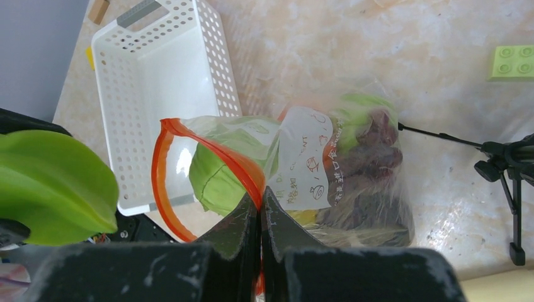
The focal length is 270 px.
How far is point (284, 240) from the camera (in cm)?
7.8
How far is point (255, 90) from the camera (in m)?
0.410
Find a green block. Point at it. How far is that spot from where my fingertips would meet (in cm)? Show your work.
Where the fingertips would meet: at (259, 190), depth ≈ 14.9 cm
Green block: at (512, 67), depth ≈ 27.3 cm
Ahead = object depth - fingertip depth = 27.3 - 14.9 = 12.4 cm
Right of the fingertips ≈ 25.3 cm
Down from the fingertips ≈ -10.7 cm
Straight-line distance = sqrt(ahead^2 + right^2 + down^2) = sqrt(12.4^2 + 25.3^2 + (-10.7)^2) = 30.1 cm
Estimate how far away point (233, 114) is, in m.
0.388
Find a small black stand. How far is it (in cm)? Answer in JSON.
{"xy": [511, 155], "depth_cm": 23.1}
